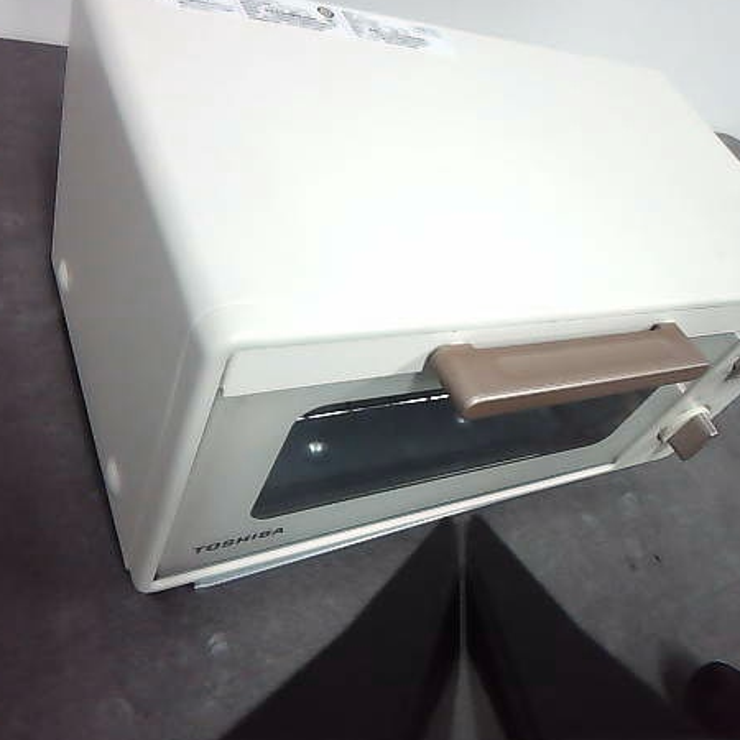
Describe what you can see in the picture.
A white Toshiba toaster oven with a brown door handle sits on a dark grey surface against a pale wall, with black gripper fingers in front of it.
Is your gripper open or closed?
Closed, or very nearly so.
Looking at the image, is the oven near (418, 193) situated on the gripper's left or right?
Left
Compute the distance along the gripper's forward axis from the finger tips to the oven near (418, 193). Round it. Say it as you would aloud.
Twenty centimetres
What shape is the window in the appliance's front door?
It is a wide rectangle with rounded corners.
